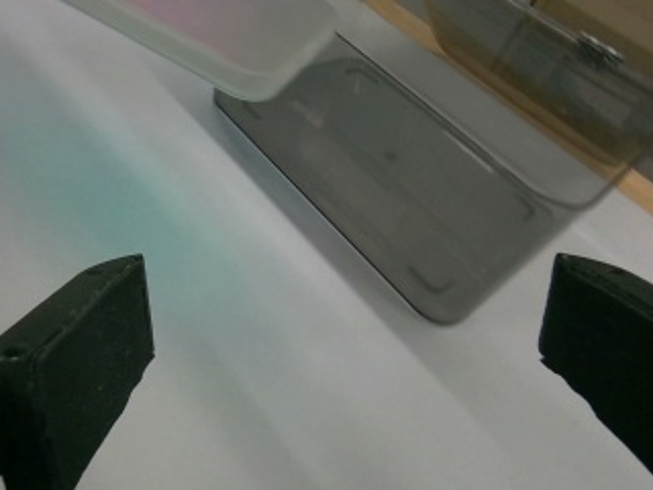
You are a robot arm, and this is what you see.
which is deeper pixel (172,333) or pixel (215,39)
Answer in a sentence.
Pixel (172,333), it's more distant.
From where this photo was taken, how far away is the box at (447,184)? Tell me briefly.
Roughly 31.5 centimetres from the viewpoint.
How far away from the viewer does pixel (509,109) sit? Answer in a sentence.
I'd estimate 40.5 centimetres.
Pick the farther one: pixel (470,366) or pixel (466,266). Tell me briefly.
Looks like pixel (466,266).
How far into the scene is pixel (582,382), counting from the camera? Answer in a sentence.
That's 8.6 centimetres.
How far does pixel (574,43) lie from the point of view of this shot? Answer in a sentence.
That's 28.3 centimetres.
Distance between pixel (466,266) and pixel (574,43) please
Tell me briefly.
approx 15.8 centimetres
